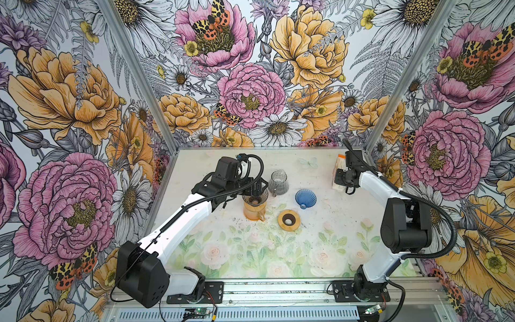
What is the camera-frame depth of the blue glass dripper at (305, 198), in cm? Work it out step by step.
Edges: (297, 190), (313, 206)
Actual span ≈ 10.6 cm
Span in pixels = √((313 - 297)² + (206 - 190)²) = 23 px
Focal length ≈ 200 px
Depth = focal length · actual span / span in pixels = 200 · 10.6 / 23 = 92.2 cm
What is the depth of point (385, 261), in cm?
56.3
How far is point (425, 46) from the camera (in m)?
0.816
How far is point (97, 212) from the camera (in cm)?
69.9
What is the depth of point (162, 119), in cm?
109.4
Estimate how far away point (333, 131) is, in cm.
119.4
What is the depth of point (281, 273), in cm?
80.4
